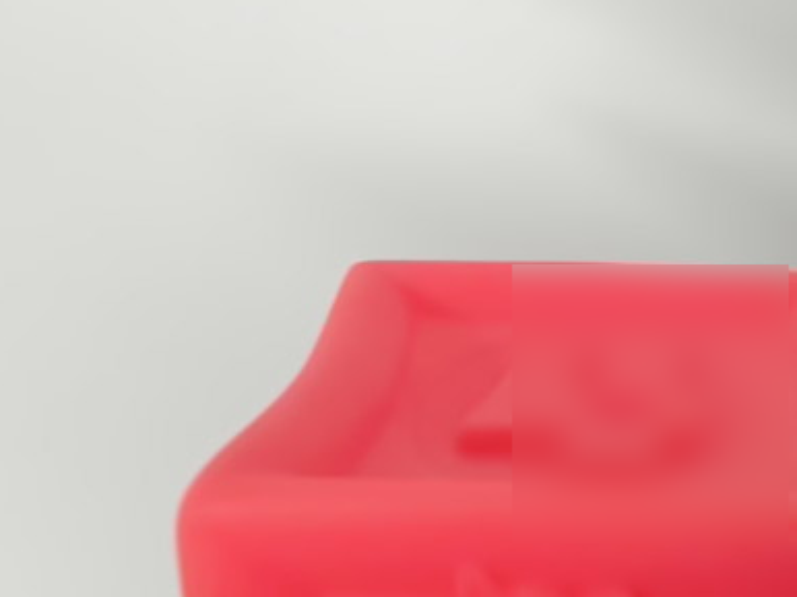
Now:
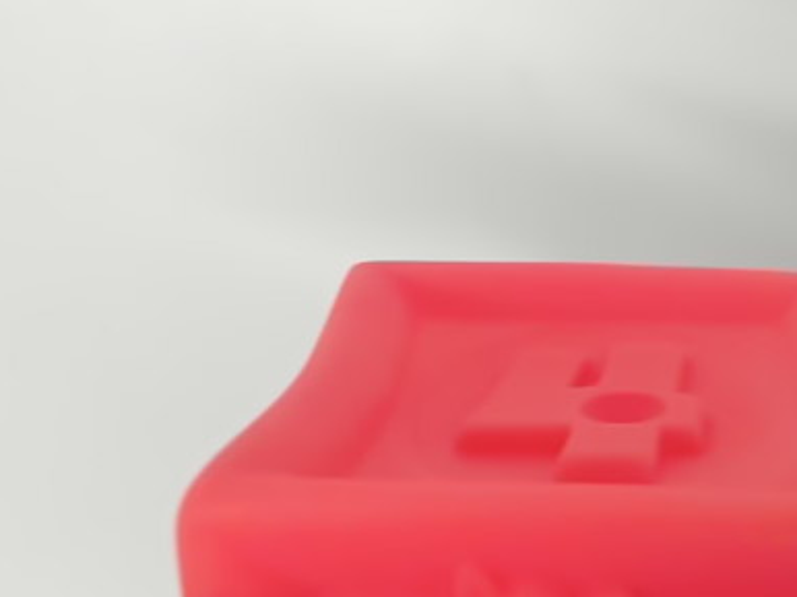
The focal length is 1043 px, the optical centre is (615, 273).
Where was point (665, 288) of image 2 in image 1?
moved
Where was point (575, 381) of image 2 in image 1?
moved
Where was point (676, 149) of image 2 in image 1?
out of view
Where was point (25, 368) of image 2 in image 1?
out of view
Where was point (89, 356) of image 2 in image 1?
out of view
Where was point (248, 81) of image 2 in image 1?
out of view
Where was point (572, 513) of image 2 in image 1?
moved
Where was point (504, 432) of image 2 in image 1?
moved
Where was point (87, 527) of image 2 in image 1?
out of view
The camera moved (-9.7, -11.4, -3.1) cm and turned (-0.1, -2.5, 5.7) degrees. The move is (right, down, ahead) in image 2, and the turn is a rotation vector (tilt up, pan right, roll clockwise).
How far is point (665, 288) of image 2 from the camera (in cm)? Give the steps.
In image 1: it moved, so can't triangulate
Depth ≈ 10.5 cm
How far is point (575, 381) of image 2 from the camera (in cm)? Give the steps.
In image 1: it moved, so can't triangulate
Depth ≈ 9.1 cm
